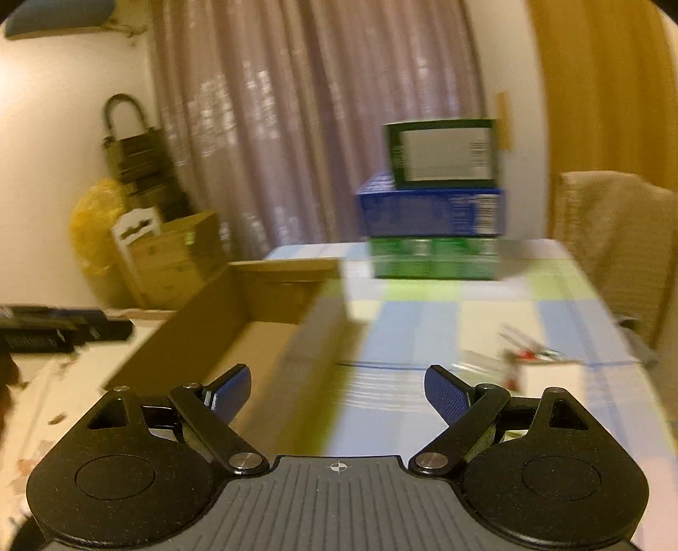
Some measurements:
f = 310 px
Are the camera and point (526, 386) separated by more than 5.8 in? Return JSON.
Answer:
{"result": true}
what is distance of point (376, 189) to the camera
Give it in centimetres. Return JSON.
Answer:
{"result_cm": 59.1}
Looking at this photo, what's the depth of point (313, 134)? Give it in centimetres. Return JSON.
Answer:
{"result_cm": 141.4}
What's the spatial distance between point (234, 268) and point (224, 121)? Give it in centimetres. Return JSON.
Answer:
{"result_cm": 144.0}
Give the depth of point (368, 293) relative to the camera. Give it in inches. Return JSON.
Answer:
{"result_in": 24.8}
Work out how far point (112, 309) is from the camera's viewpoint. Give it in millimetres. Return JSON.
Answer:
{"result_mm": 1455}
